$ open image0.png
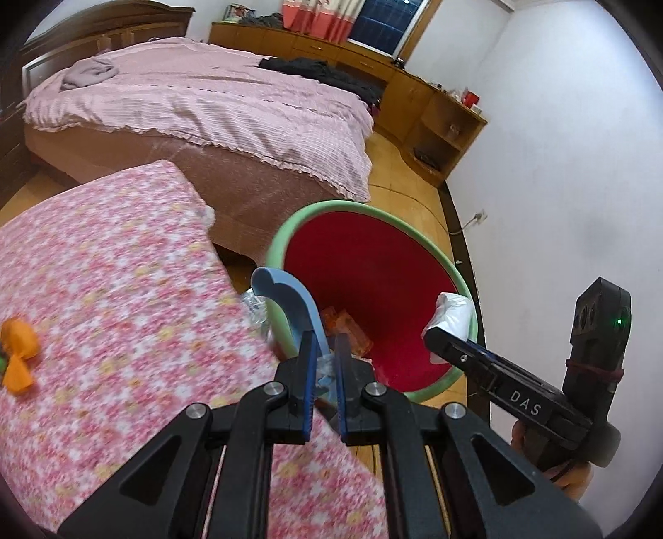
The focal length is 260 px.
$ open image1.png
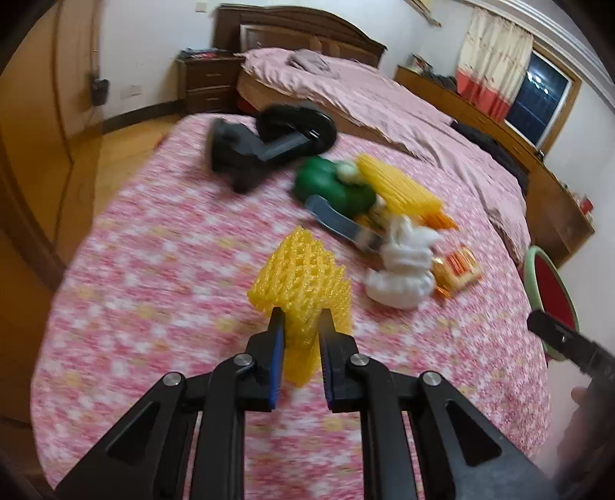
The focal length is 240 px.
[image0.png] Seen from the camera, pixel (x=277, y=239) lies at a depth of 23.9 cm.
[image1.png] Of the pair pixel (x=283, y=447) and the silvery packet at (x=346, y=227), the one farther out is the silvery packet at (x=346, y=227).
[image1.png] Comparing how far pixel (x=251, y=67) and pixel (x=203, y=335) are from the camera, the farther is pixel (x=251, y=67).
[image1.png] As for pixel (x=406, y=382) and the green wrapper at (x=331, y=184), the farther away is the green wrapper at (x=331, y=184).
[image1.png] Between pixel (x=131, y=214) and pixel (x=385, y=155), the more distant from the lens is pixel (x=385, y=155).
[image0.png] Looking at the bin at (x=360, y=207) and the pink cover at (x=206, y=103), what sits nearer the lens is the bin.
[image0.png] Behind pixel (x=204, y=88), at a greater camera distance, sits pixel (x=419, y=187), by 129.5 cm.
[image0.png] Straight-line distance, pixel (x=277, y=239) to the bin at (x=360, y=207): 13.2 cm.
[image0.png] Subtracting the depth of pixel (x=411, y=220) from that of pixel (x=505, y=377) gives -146.1 cm.
